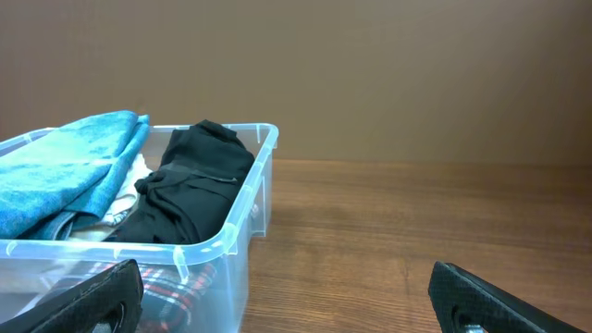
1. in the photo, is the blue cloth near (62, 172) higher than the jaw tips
Yes.
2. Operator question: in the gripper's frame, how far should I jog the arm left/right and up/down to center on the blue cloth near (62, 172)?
You'd move 0.26 m to the left and 0.08 m down.
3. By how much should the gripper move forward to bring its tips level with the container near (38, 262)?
Still 0.10 m.
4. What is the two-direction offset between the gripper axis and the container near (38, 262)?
The in-plane displacement from the gripper axis to the container near (38, 262) amounts to 0.19 m to the left and 0.09 m down.
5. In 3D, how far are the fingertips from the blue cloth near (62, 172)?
Roughly 0.36 m.
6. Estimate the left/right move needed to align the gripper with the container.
0.19 m to the left.
